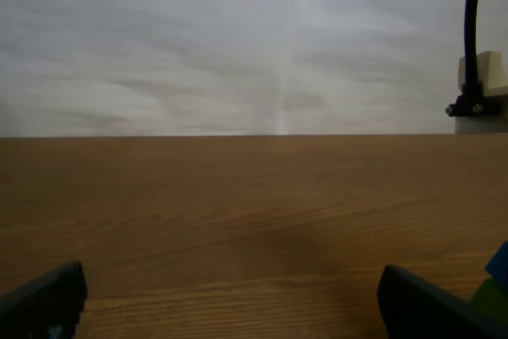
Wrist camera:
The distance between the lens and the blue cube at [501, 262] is 20.3 cm.
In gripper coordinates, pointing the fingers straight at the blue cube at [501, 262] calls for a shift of 17.8 cm to the right and 7.1 cm down.
